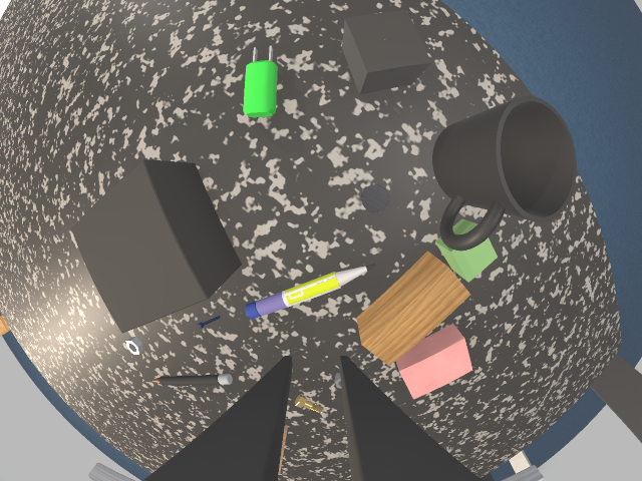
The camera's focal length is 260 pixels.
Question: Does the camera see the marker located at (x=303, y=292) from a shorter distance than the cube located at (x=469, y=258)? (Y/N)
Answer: N.

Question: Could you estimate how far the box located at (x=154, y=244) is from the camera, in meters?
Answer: 0.137 m.

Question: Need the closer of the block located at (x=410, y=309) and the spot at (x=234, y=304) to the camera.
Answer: The block located at (x=410, y=309).

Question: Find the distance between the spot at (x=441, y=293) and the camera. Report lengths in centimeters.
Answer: 16.8 cm.

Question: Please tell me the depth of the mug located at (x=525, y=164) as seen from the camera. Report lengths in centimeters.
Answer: 14.9 cm.

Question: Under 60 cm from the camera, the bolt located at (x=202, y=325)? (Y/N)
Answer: Y.

